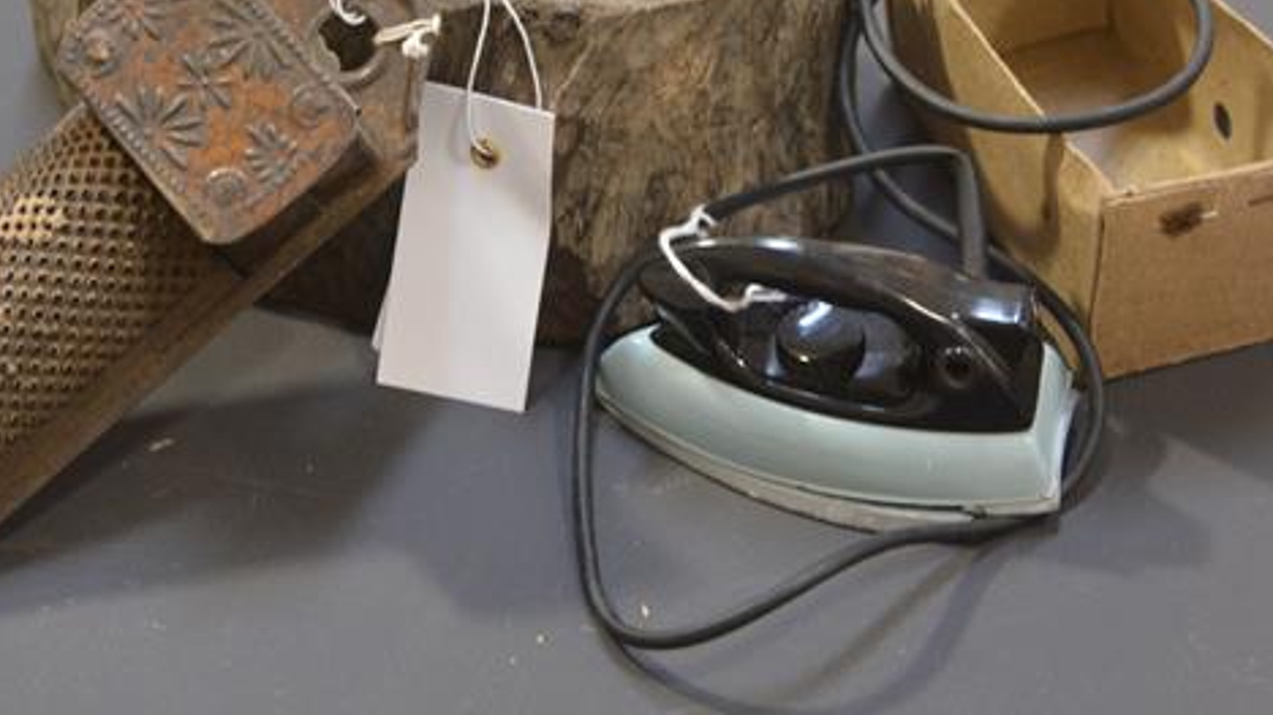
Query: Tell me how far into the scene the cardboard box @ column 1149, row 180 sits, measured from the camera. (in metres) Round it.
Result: 1.4
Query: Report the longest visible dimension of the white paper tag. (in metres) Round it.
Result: 0.1
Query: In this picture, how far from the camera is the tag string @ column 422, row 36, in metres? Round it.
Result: 1.2
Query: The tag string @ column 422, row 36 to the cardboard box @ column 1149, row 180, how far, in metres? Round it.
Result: 0.3
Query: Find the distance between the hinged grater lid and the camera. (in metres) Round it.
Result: 1.2
